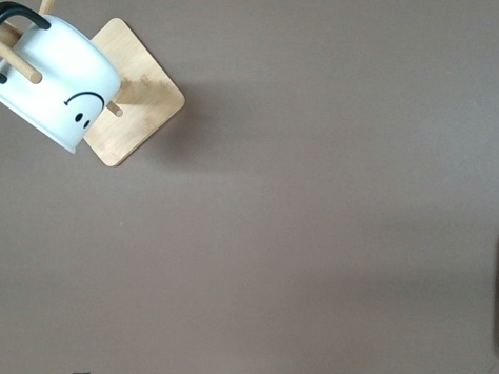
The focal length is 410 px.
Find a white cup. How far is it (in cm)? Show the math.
Position in the image: (80, 82)
Edges: (10, 109), (71, 25)
Size in pixels = sqrt((71 - 10)**2 + (109 - 25)**2) = 104 px
True size ~ 8.7 cm
Distance from the camera = focal length * true size / size in pixels = 410 * 8.7 / 104 = 34.3 cm
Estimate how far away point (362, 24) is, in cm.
57.4
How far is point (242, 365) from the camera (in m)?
0.671
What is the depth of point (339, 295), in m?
0.638
